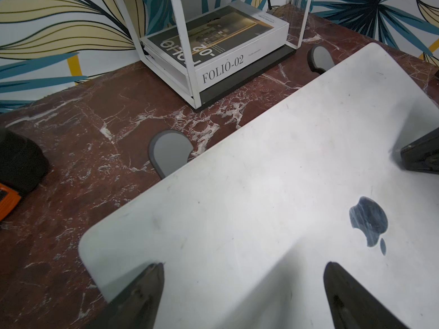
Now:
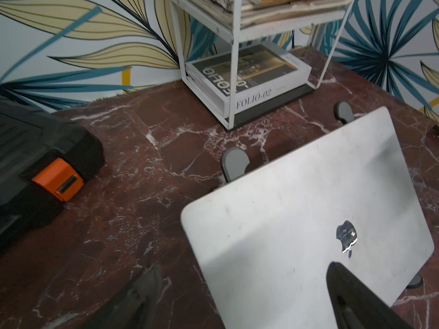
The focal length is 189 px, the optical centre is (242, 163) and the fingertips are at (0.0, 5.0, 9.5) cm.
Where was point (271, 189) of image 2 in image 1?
[226, 178]
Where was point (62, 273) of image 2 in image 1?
out of view
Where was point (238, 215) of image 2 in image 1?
[176, 226]
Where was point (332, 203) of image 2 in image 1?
[331, 176]
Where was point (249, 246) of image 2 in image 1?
[202, 272]
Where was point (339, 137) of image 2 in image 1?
[317, 88]
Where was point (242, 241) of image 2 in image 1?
[189, 266]
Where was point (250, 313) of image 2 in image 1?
out of view
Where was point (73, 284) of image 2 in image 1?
[11, 320]
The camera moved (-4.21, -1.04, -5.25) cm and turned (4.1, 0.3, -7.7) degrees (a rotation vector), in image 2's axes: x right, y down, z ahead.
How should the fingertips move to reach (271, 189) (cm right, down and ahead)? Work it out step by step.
In image 1: (226, 178)
Lens distortion: small
Corrected for the turn = (226, 178) rotated by (-4.1, -0.3, 7.7) degrees = (222, 189)
Shift in x = 222 - 271 = -49 px
Pixels from centre = 222 - 242 = -20 px
Depth = (focal length × move right - pixels from centre × move ahead) / shift = (189 × (-4.21) - (-20) × (-5.25)) / (-49) = (-795.69 - 105) / (-49) = -900.69 / (-49) = 18.4 cm
Right of the camera = (x - centre x) × depth / focal length = (271 - 242) × 18.4 / 189 = 2.8 cm
Down from the camera = (y - centre y) × depth / focal length = (189 - 163) × 18.4 / 189 = 2.5 cm
From the fingertips = (right, down, depth) - fingertips = (2.8, 2.5, 18.4) - (0.0, 5.0, 9.5) = (2.8, -2.5, 8.9) cm
If I closed now, would that point be between the fingertips? no
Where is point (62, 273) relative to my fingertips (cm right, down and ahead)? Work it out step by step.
In image 1: out of view, so can't triangulate
Depth by eye ≈ 23.1 cm
Right of the camera ≈ -22.1 cm
Down from the camera ≈ 12.5 cm
From the fingertips = (right, down, depth) - fingertips = (-22.1, 12.5, 23.1) - (0.0, 5.0, 9.5) = (-22.1, 7.5, 13.6) cm
If I closed now, would that point be between the fingertips? no
